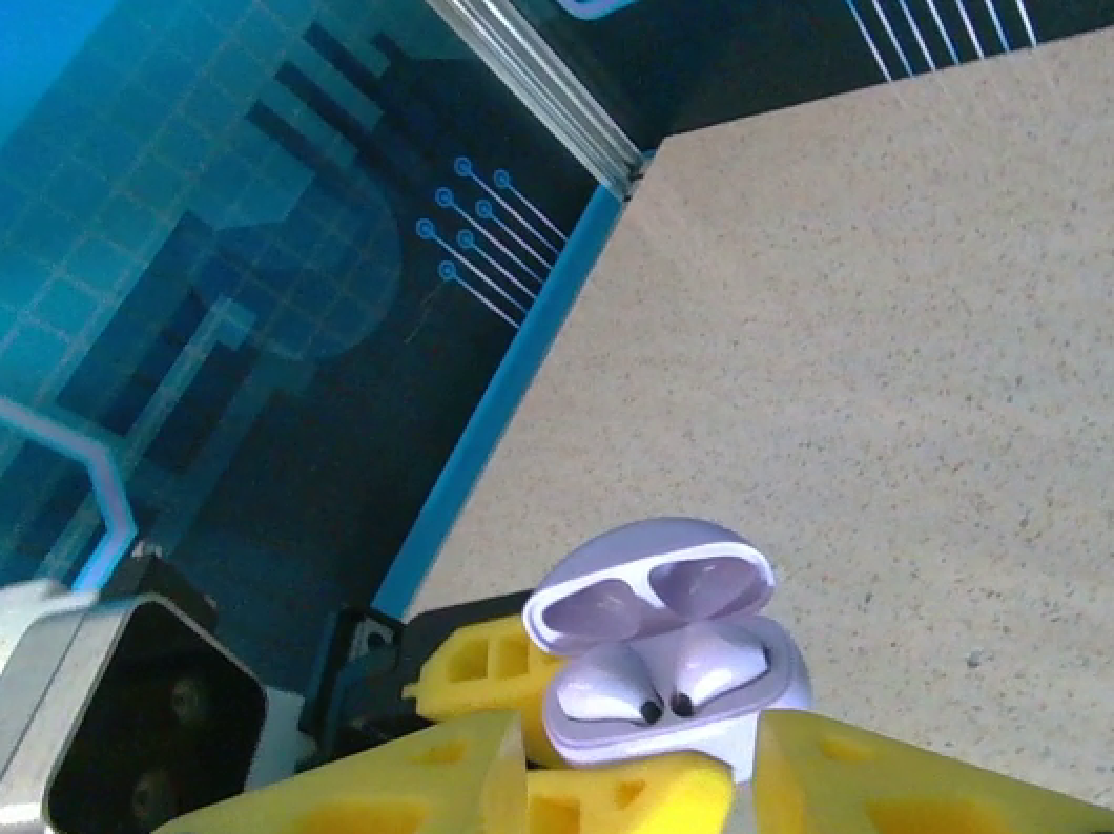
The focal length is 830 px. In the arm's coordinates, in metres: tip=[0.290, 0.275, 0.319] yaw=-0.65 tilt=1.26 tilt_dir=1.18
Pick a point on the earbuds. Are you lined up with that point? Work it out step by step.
Earbuds: pixel (711, 662)
Spot straight below the gripper: below the picture
Offset right in the picture: about -0.014 m
Offset up in the picture: about 0.031 m
Picture right, in the arm's axes = (cos(yaw), sin(yaw)) = (cos(-0.65), sin(-0.65)) = (0.796, -0.605)
Picture up, in the arm's axes = (-sin(yaw), cos(yaw)) = (0.605, 0.796)
Move = offset right * picture right + offset up * picture up = -0.014 * (0.796, -0.605) + 0.031 * (0.605, 0.796) = (0.008, 0.033) m
Goal = tip + move = (0.290, 0.275) + (0.008, 0.033) = (0.298, 0.308) m
Distance to move = sqrt(0.008^2 + 0.033^2) = 0.034 m
Lined up (within 0.02 m)? 0.034 >= 0.02, so no
